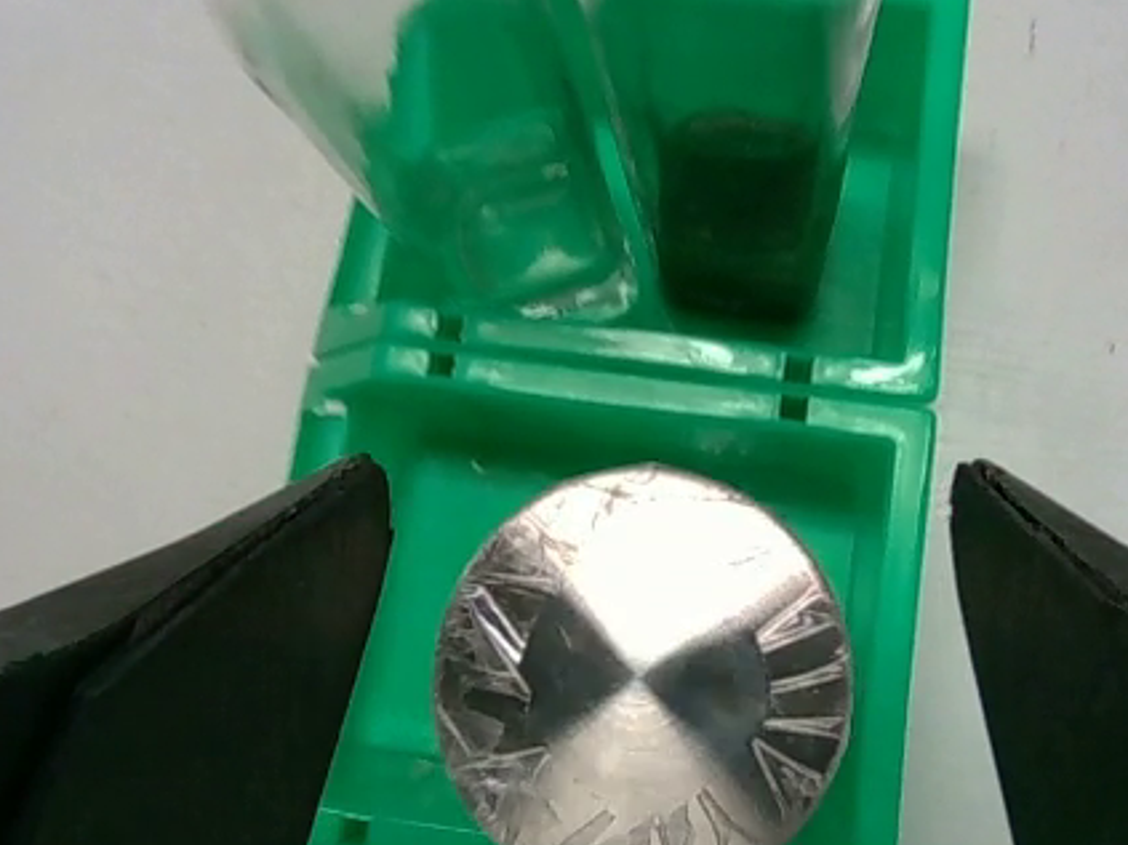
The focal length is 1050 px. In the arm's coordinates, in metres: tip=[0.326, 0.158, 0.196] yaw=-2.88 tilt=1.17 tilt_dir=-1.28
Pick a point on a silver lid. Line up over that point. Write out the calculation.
Silver lid: pixel (644, 683)
Where the gripper would land: (684, 511)
Error right in the picture ≈ -0.006 m
Error up in the picture ≈ -0.027 m
Picture right, in the arm's axes = (cos(yaw), sin(yaw)) = (cos(-2.88), sin(-2.88)) = (-0.966, -0.259)
Picture up, in the arm's axes = (-sin(yaw), cos(yaw)) = (0.259, -0.966)
Move = error right × picture right + error up × picture up = -0.006 × (-0.966, -0.259) + (-0.027) × (0.259, -0.966) = (-0.001, 0.028) m
Goal = tip + move = (0.326, 0.158) + (-0.001, 0.028) = (0.325, 0.186) m
Distance to move = √((-0.001)² + 0.028²) = 0.028 m
Lined up before moving (within 0.02 m)? 0.028 ≥ 0.02, so no
